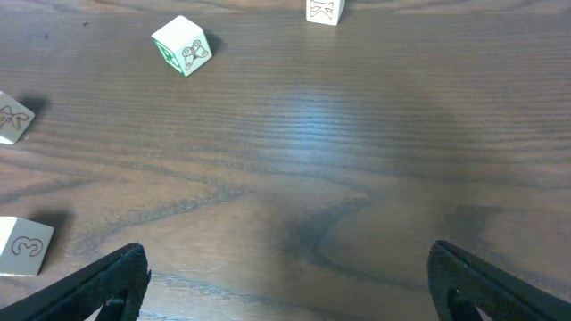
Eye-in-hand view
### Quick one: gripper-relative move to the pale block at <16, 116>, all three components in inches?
left: 8.4 inches, up: 0.3 inches, forward: 5.9 inches

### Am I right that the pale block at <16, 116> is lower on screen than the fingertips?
no

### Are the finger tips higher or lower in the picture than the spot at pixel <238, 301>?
higher

